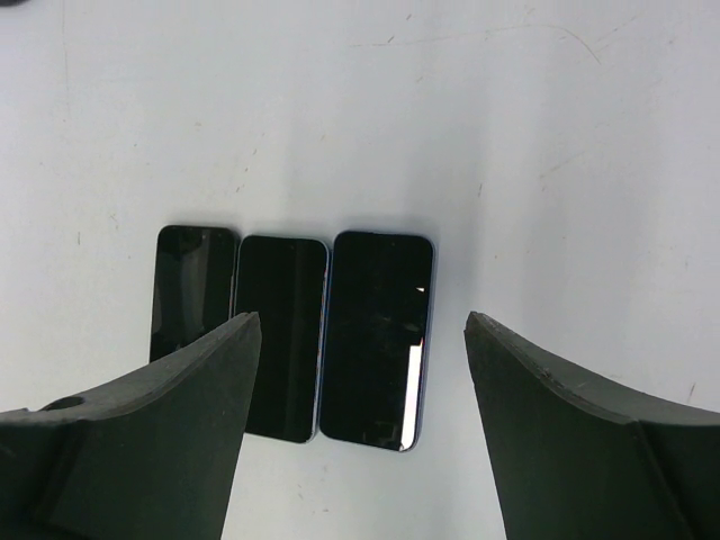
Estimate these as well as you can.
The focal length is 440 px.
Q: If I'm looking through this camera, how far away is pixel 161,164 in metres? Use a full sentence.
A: The camera is separated from pixel 161,164 by 0.353 m.
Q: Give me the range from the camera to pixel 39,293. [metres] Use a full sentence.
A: Judging by eye, pixel 39,293 is 0.380 m from the camera.
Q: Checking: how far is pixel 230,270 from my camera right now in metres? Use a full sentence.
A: The z-distance from the camera to pixel 230,270 is 0.325 m.
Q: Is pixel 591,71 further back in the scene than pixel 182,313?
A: No.
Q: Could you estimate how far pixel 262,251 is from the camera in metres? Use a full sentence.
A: Along the camera's viewing axis, pixel 262,251 is 0.317 m out.
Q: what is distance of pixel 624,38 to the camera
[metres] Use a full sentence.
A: Pixel 624,38 has a depth from the camera of 0.273 m.
